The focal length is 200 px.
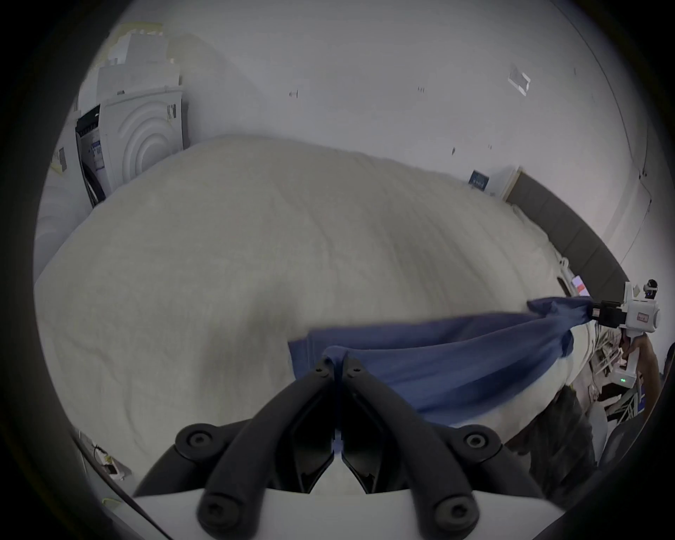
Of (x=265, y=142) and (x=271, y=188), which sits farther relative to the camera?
(x=265, y=142)

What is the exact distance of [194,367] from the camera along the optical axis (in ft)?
0.46

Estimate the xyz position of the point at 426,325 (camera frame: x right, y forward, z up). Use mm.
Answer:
(110, 228, -68)

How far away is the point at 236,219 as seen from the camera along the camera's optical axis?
0.973ft

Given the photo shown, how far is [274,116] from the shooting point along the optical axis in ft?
2.59

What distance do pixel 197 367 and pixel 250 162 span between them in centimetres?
55.7

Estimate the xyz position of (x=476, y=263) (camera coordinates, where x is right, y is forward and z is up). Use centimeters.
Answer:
(29.9, 36.7, 1.5)

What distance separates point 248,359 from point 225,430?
127mm

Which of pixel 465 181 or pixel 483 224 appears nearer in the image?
pixel 483 224

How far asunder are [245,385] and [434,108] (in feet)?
4.37

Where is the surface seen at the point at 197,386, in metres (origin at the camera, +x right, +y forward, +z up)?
(-0.126, 0.129, -0.103)

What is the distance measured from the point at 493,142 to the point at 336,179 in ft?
4.15

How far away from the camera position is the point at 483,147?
91.3cm

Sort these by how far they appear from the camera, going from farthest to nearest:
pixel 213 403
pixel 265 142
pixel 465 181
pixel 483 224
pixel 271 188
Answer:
1. pixel 465 181
2. pixel 265 142
3. pixel 483 224
4. pixel 271 188
5. pixel 213 403

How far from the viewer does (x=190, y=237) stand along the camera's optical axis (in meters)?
0.25

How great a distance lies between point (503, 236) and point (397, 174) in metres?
0.47

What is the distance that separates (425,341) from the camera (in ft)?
0.69

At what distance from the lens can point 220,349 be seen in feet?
0.52

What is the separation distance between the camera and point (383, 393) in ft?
0.23

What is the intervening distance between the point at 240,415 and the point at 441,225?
521 mm

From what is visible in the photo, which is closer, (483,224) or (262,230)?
(262,230)

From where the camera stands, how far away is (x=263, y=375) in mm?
155

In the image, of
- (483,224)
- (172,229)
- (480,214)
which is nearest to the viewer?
(172,229)
